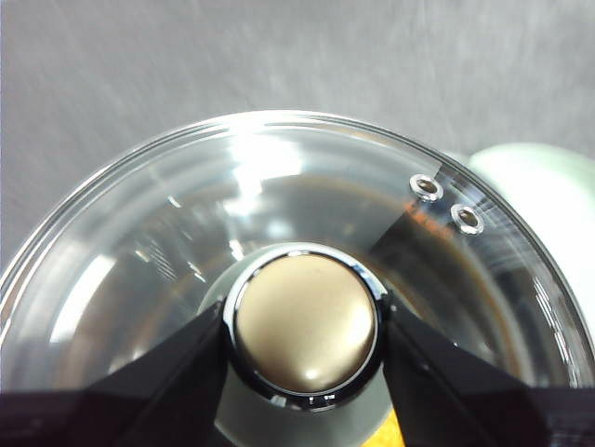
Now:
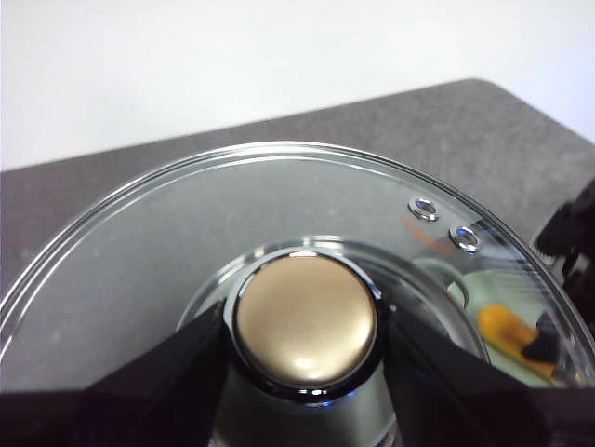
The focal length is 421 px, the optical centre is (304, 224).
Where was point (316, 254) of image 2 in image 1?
moved
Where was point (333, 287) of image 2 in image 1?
moved
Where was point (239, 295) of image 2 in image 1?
moved
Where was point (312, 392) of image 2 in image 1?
moved
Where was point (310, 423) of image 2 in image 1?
moved
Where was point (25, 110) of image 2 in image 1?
out of view
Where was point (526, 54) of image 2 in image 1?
out of view
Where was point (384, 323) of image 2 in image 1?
on the gripper
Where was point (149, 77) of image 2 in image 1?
out of view
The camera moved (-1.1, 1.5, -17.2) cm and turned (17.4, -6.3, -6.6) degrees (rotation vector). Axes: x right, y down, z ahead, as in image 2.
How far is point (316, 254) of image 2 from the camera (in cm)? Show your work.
Same point in image 1: it moved, so can't triangulate
Estimated depth ≈ 11.6 cm
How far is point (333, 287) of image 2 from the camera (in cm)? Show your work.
Same point in image 1: it moved, so can't triangulate
Estimated depth ≈ 11.1 cm
